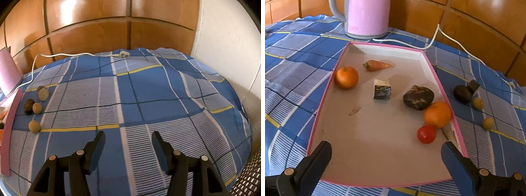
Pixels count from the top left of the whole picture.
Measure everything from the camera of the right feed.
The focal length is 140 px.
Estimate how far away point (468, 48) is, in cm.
46.8
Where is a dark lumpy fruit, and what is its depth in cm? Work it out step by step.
Pixel: (418, 97)
Edges: (409, 107), (428, 88)
Apparent size = √((428 − 409)² + (107 − 88)²) = 27 px
Actual size ≈ 4.1 cm
Distance from the camera = focal length × actual size / apparent size = 140 × 4.1 / 27 = 21.3 cm
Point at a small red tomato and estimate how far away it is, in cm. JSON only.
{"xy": [426, 134], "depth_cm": 16.9}
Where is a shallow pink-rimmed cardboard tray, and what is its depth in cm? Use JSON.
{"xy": [332, 89], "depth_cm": 21.4}
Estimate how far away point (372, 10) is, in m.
0.333
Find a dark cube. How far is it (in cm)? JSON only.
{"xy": [382, 89], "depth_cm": 20.3}
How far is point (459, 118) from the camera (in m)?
0.232
